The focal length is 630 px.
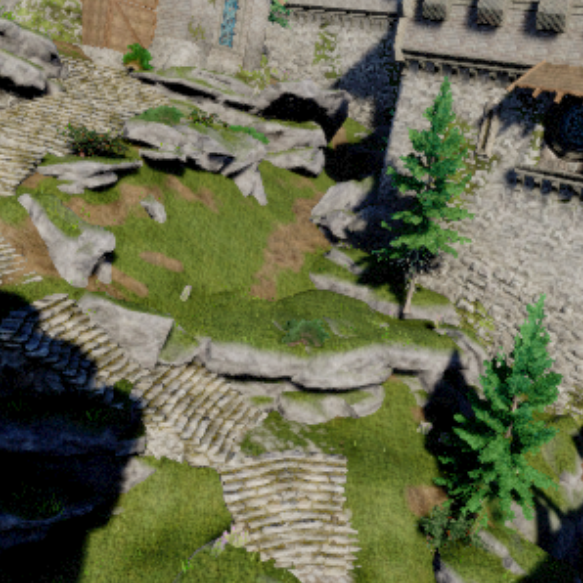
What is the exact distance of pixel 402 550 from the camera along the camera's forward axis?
20.1m

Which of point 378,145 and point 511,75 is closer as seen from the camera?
point 511,75

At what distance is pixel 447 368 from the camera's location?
25.4 m

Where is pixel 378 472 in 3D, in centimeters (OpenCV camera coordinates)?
(316, 627, 2192)

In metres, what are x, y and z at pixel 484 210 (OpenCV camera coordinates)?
(9.48, -3.98, 29.28)

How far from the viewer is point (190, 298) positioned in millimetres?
26387

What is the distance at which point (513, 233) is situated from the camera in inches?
1118

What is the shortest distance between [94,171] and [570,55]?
20.5m

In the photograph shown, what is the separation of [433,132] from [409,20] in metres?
7.53

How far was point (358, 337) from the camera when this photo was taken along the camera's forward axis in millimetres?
25348

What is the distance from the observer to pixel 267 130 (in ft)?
125

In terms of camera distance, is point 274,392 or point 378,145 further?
point 378,145

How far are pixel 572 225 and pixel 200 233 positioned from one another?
54.9 ft

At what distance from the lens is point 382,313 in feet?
95.9

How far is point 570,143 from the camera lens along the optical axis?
26.9m

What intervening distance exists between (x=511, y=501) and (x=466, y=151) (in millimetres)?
14699

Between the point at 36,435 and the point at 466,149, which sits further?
the point at 466,149

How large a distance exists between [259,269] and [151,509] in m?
12.8

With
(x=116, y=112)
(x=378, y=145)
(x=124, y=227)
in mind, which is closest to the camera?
(x=124, y=227)

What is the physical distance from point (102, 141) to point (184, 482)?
1474cm

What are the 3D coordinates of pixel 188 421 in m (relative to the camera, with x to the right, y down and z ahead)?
(-3.21, 4.26, 21.81)

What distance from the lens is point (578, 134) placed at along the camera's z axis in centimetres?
2666

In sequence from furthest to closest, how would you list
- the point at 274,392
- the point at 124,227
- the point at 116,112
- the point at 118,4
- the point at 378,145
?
1. the point at 378,145
2. the point at 118,4
3. the point at 116,112
4. the point at 124,227
5. the point at 274,392
